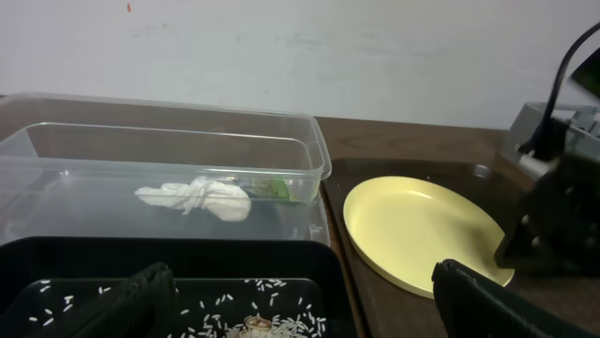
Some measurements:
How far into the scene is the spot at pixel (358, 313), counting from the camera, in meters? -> 0.262 metres
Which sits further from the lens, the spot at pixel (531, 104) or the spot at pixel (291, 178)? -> the spot at pixel (531, 104)
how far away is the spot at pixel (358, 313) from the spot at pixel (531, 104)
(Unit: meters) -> 0.493 metres
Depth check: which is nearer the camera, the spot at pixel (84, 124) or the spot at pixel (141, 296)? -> the spot at pixel (141, 296)
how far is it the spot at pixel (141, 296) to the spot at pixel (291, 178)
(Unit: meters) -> 0.183 metres
